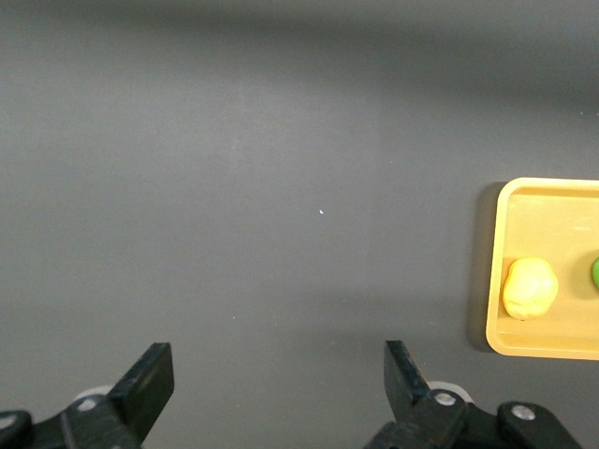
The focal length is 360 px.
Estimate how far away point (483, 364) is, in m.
0.566
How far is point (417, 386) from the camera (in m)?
0.115
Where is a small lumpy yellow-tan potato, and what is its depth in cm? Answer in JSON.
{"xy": [531, 287], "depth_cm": 50.2}
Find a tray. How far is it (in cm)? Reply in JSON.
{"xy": [547, 217], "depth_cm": 54.3}
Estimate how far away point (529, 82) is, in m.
0.529
